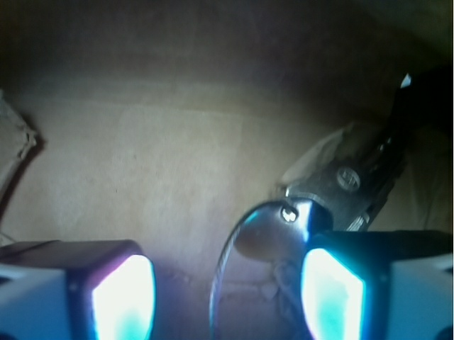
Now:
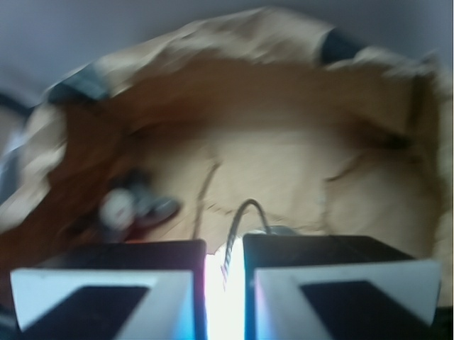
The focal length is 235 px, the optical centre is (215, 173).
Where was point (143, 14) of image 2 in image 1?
out of view
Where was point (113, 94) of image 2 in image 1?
out of view
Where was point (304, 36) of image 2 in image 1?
out of view
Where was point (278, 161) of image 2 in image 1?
[176, 143]
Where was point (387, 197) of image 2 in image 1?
[395, 218]
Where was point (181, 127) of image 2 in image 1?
out of view
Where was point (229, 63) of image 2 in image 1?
out of view
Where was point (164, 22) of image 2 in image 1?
out of view
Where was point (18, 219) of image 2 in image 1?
out of view
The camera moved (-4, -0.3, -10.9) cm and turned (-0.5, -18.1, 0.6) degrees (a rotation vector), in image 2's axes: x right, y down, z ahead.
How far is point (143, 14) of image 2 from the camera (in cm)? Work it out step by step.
Match in image 1: out of view, so can't triangulate
Depth by eye ~ 16.9 cm
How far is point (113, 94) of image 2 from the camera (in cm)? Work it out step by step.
Match in image 1: out of view, so can't triangulate
Depth by eye ~ 13.5 cm
